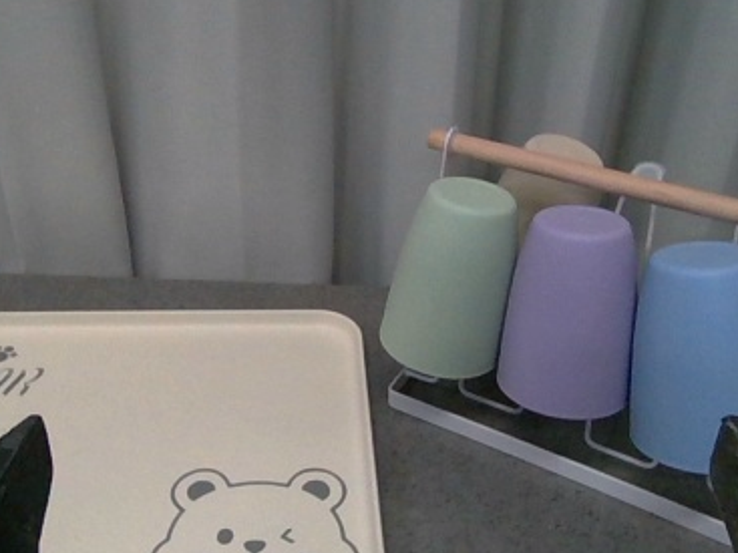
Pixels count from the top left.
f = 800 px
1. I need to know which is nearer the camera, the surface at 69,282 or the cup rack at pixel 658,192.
The cup rack at pixel 658,192
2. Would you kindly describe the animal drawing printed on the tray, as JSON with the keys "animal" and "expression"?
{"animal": "bear", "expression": "winking"}
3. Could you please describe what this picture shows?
A cream tray with a printed design sits on a dark grey surface beside a rack of upside-down pastel cups, with a grey curtain behind them.
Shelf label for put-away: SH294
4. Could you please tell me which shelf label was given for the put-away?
Shelf label SH294.
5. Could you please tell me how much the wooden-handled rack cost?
The photo can't show what the rack cost, so I can't tell.
